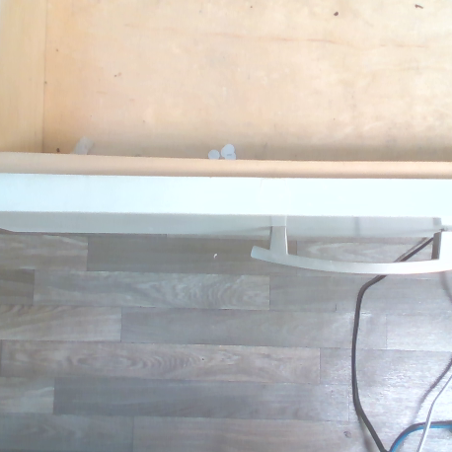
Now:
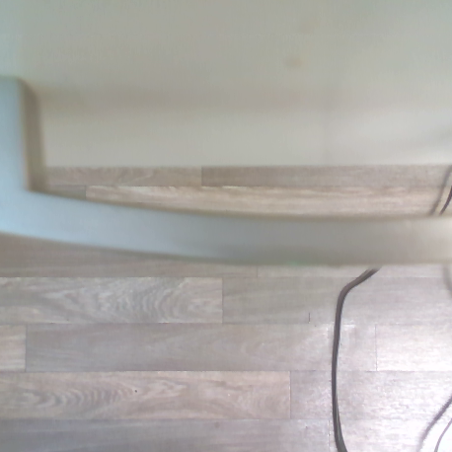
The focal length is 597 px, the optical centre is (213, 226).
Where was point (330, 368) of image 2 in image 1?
[350, 346]
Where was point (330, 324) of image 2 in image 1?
[351, 313]
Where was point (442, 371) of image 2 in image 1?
[437, 351]
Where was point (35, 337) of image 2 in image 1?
[128, 316]
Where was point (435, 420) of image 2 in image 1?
[431, 388]
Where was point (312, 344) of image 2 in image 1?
[337, 328]
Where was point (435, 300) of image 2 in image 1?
[433, 297]
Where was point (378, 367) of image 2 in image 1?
[388, 347]
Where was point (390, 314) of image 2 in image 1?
[398, 306]
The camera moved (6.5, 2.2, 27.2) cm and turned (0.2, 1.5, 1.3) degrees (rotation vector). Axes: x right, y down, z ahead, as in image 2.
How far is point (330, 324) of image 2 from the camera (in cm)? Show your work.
Match in image 1: (351, 313)
Lens distortion: small
Corrected for the turn = (351, 313) rotated by (-0.2, -1.5, -1.3) degrees = (337, 312)
Parallax in y = 312 - 324 = -12 px
Pixels from centre = 312 - 226 = 86 px
Depth = (focal length · move down - pixels from centre · move ahead) / parallax = (597 · 2.2 - 86 · 27.2) / (-12) = (1313.4 - 2339.2) / (-12) = -1025.8 / (-12) = 85.5 cm
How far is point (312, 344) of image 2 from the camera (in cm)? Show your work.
Match in image 1: (337, 328)
Lens distortion: small
Corrected for the turn = (337, 328) rotated by (-0.2, -1.5, -1.3) degrees = (323, 327)
Parallax in y = 327 - 344 = -17 px
Pixels from centre = 327 - 226 = 101 px
Depth = (focal length · move down - pixels from centre · move ahead) / parallax = (597 · 2.2 - 101 · 27.2) / (-17) = (1313.4 - 2747.2) / (-17) = -1433.8 / (-17) = 84.3 cm
